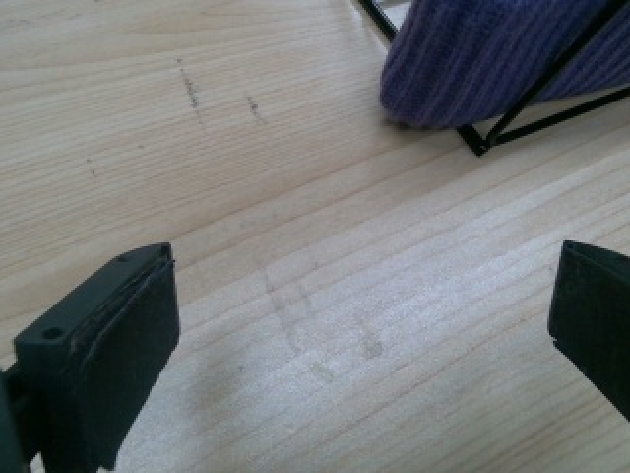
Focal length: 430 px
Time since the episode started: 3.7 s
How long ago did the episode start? 3.7 seconds ago
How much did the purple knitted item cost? Can't tell from the photo.
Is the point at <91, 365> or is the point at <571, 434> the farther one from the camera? The point at <571, 434> is farther.
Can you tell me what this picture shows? A robot gripper's two black fingers are held over a pale wood-grain surface, with a ribbed purple knitted item and a black wire frame at the top right.
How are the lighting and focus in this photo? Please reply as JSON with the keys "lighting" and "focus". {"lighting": "soft, with a pale sheen on the wood surface", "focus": "slightly soft"}
